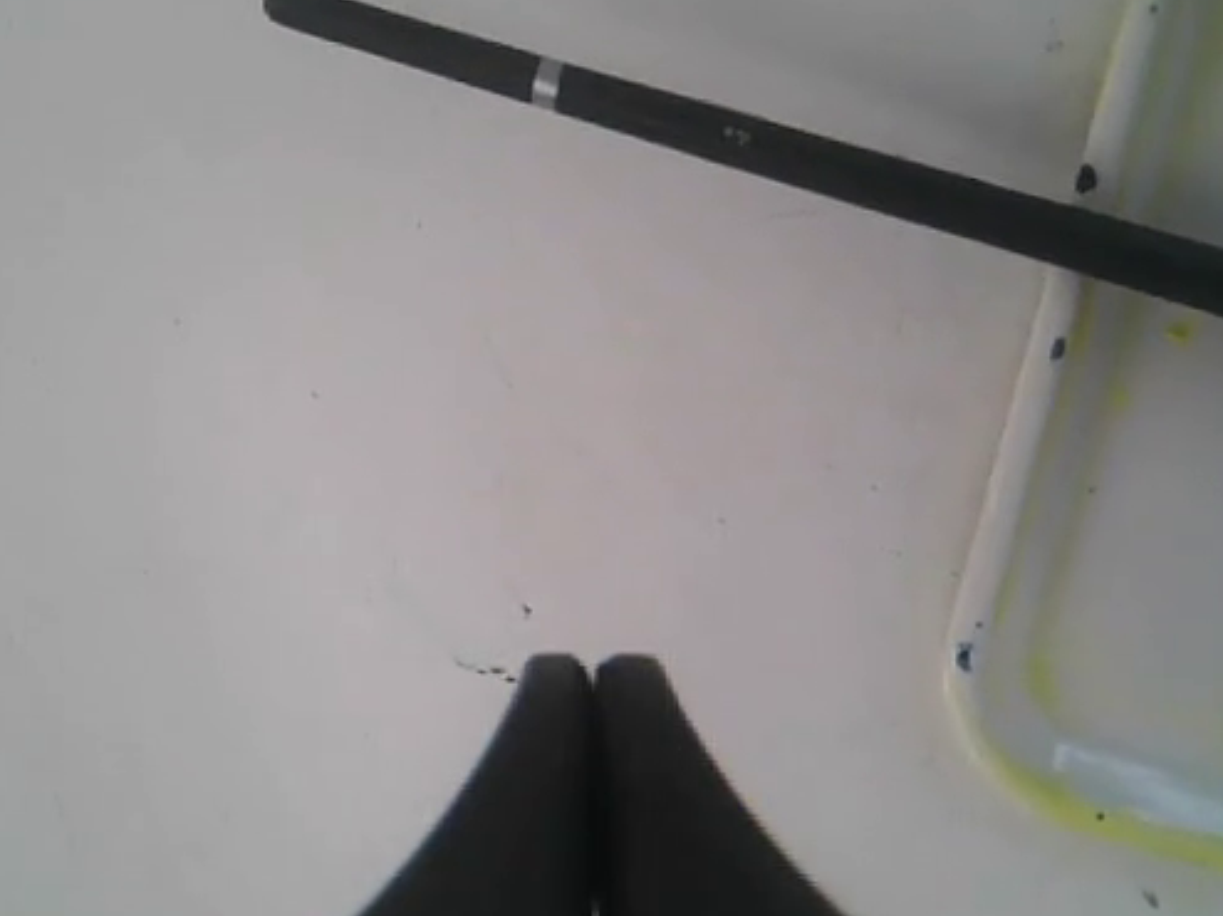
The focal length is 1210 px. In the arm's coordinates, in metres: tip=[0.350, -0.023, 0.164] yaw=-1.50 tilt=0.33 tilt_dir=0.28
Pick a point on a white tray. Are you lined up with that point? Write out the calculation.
White tray: pixel (1159, 647)
Where the gripper would land: (631, 542)
Gap right in the picture ≈ 0.112 m
Gap up in the picture ≈ -0.021 m
Picture right, in the arm's axes = (cos(yaw), sin(yaw)) = (cos(-1.50), sin(-1.50)) = (0.071, -0.997)
Picture up, in the arm's axes = (-sin(yaw), cos(yaw)) = (0.997, 0.071)
Move = gap right × picture right + gap up × picture up = 0.112 × (0.071, -0.997) + (-0.021) × (0.997, 0.071) = (-0.013, -0.113) m
New position = tip + move = (0.350, -0.023) + (-0.013, -0.113) = (0.337, -0.136) m
Distance to move = √((-0.013)² + (-0.113)²) = 0.114 m
Lined up (within 0.02 m)? 0.114 ≥ 0.02, so no
